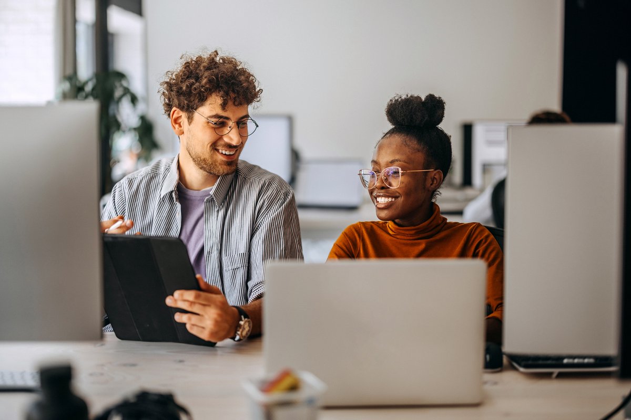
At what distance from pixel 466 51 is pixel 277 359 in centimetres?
458

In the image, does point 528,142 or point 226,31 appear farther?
point 226,31

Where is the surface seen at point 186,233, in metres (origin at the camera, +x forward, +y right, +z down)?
(1.71, -0.37, 0.07)

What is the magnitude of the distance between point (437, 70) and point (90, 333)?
14.8ft

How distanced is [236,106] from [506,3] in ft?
13.0

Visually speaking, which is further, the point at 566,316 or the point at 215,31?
the point at 215,31

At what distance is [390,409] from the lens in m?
0.91

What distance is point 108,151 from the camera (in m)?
4.72

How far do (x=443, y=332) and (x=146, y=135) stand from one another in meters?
3.97

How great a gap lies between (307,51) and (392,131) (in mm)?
3699

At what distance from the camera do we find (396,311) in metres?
0.88

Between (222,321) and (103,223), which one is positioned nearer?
(222,321)

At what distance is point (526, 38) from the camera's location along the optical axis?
16.3 ft

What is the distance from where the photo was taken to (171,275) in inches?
43.9

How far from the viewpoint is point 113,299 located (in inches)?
45.7

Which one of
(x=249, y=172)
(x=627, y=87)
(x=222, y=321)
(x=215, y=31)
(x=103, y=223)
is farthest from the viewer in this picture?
(x=215, y=31)

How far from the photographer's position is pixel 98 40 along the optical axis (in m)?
4.88

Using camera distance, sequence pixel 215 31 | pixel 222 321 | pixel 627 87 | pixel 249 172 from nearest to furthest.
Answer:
1. pixel 627 87
2. pixel 222 321
3. pixel 249 172
4. pixel 215 31

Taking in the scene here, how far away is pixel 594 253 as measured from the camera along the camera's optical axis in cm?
90

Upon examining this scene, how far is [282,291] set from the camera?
86cm

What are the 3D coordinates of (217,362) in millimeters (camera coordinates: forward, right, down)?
(1120, -184, 288)

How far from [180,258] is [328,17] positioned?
168 inches

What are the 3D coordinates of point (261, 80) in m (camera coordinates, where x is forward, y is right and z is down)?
(5.11, -0.46, -1.12)
